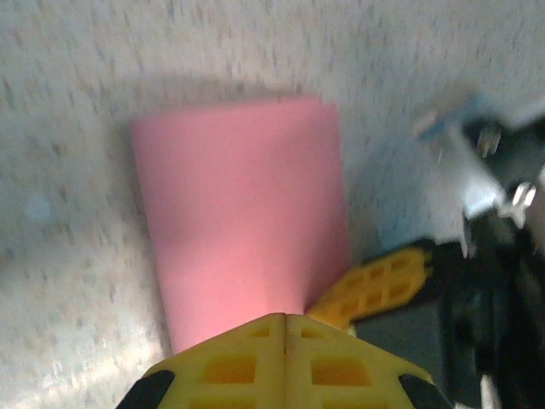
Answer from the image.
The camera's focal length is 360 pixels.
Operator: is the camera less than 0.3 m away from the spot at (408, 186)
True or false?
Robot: True.
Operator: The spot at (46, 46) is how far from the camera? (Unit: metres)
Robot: 0.109
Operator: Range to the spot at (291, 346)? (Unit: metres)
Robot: 0.073
